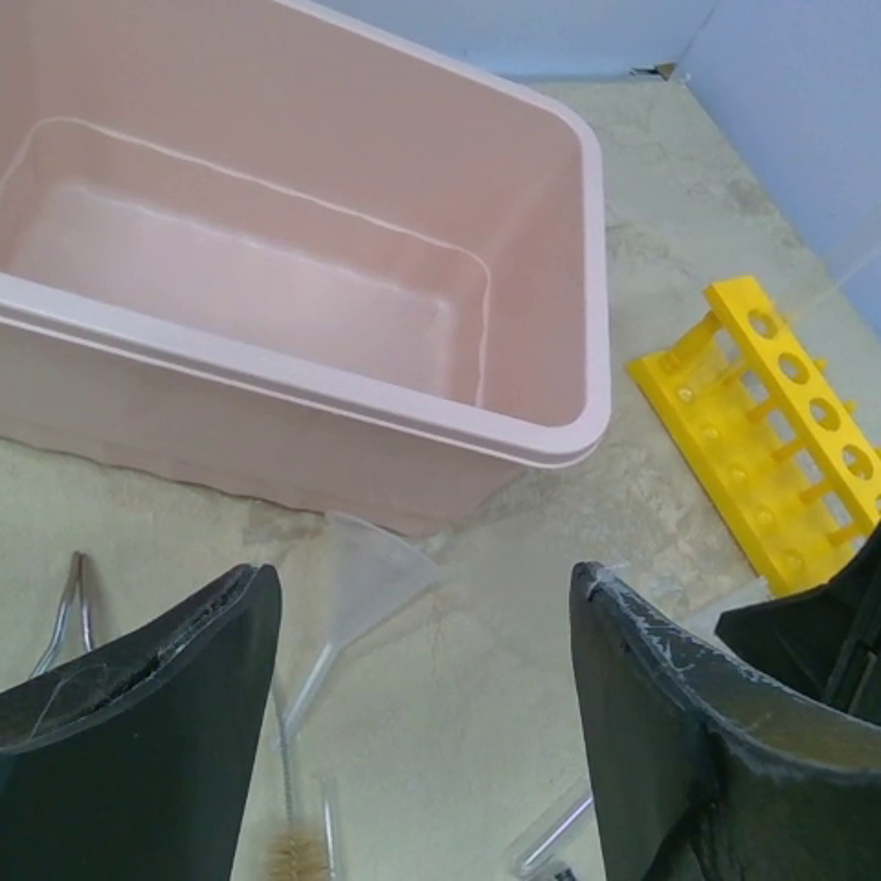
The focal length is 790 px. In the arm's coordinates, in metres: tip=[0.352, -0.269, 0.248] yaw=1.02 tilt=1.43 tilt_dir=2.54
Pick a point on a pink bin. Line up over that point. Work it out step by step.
Pink bin: at (210, 228)
Going straight down, the gripper lands at: (248, 795)
Offset right in the image ≈ -0.068 m
Offset up in the image ≈ 0.295 m
Image right, in the arm's axes = (cos(yaw), sin(yaw)) = (cos(1.02), sin(1.02)) = (0.523, 0.852)
Image up, in the arm's axes = (-sin(yaw), cos(yaw)) = (-0.852, 0.523)
Move = offset right × image right + offset up × image up = -0.068 × (0.523, 0.852) + 0.295 × (-0.852, 0.523) = (-0.287, 0.096) m
Target = tip + move = (0.352, -0.269) + (-0.287, 0.096) = (0.065, -0.173) m
Length of the move = √((-0.287)² + 0.096²) = 0.303 m
Already lined up (within 0.02 m)? 0.303 ≥ 0.02, so no
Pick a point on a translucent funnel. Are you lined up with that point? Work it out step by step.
Translucent funnel: at (384, 573)
Going straight down, the gripper lands at: (248, 795)
Offset right in the image ≈ 0.052 m
Offset up in the image ≈ 0.107 m
Image right, in the arm's axes = (cos(yaw), sin(yaw)) = (cos(1.02), sin(1.02)) = (0.523, 0.852)
Image up, in the arm's axes = (-sin(yaw), cos(yaw)) = (-0.852, 0.523)
Move = offset right × image right + offset up × image up = 0.052 × (0.523, 0.852) + 0.107 × (-0.852, 0.523) = (-0.064, 0.100) m
Target = tip + move = (0.352, -0.269) + (-0.064, 0.100) = (0.288, -0.169) m
Length of the move = √((-0.064)² + 0.100²) = 0.119 m
Lined up (within 0.02 m)? 0.119 ≥ 0.02, so no
